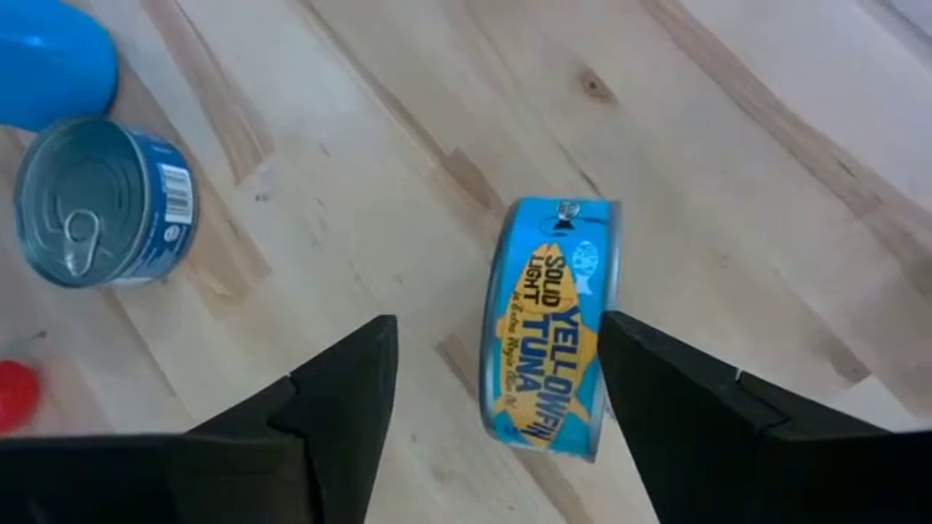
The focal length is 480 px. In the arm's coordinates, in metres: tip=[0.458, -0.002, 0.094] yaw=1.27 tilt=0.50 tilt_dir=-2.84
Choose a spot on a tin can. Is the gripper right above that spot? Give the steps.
Tin can: at (558, 252)
Going straight down, the gripper lands at: (522, 331)
Gap right in the image ≈ 0.009 m
Gap up in the image ≈ 0.022 m
Image right, in the arm's axes = (cos(yaw), sin(yaw)) = (cos(1.27), sin(1.27)) = (0.296, 0.955)
Image up, in the arm's axes = (-sin(yaw), cos(yaw)) = (-0.955, 0.296)
Move = gap right × image right + gap up × image up = 0.009 × (0.296, 0.955) + 0.022 × (-0.955, 0.296) = (-0.018, 0.015) m
Goal = tip + move = (0.458, -0.002) + (-0.018, 0.015) = (0.440, 0.013) m
Distance to move = √((-0.018)² + 0.015²) = 0.023 m
Lined up (within 0.02 m)? 0.023 ≥ 0.02, so no
